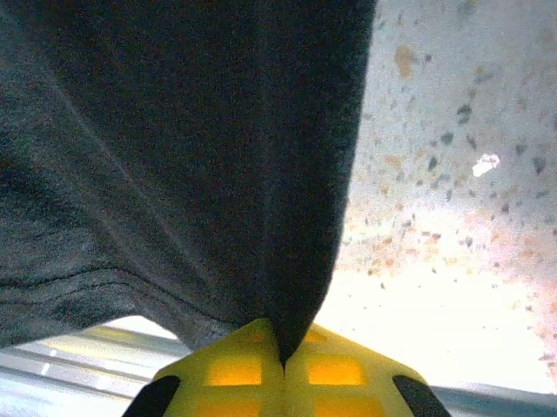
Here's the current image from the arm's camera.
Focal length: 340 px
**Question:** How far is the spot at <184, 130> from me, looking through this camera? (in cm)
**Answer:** 8.5 cm, roughly.

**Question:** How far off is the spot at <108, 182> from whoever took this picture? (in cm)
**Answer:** Estimated at 10.5 cm.

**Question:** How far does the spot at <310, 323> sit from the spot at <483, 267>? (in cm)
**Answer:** Somewhere around 5.0 cm.

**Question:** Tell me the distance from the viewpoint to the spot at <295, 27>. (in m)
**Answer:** Around 0.063 m.

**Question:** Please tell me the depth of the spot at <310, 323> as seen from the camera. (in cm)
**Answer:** Roughly 8.6 cm.

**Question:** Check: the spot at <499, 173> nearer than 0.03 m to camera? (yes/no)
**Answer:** no

